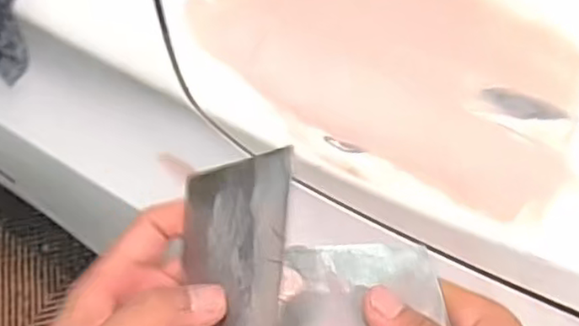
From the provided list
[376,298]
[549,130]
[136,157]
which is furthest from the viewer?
[136,157]

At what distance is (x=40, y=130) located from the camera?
628mm

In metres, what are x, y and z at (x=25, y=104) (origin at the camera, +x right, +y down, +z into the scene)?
(-0.224, -0.054, 0.622)

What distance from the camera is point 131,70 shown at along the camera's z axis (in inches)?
20.88

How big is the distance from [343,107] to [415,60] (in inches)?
2.79

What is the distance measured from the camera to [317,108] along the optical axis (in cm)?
51.0

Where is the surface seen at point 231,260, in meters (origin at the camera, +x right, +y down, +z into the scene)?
(-0.023, 0.042, 0.297)

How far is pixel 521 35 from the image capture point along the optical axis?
19.87 inches

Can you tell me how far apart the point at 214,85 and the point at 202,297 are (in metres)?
0.258

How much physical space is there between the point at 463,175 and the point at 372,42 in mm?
132

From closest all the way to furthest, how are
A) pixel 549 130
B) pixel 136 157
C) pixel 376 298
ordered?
1. pixel 376 298
2. pixel 549 130
3. pixel 136 157

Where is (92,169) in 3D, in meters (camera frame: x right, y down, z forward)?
(-0.170, 0.004, 0.624)

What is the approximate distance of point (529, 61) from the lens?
50.1cm

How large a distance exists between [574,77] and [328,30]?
0.209m

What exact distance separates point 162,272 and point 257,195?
86 millimetres

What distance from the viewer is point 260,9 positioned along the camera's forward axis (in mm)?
524

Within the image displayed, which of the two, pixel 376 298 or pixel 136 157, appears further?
pixel 136 157

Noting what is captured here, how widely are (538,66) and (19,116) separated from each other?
1.501 ft

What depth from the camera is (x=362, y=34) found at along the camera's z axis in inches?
20.48

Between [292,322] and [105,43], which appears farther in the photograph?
[105,43]

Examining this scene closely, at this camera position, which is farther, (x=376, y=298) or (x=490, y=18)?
(x=490, y=18)

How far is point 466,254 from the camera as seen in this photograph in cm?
50.8

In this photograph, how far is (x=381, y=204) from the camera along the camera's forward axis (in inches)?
19.92
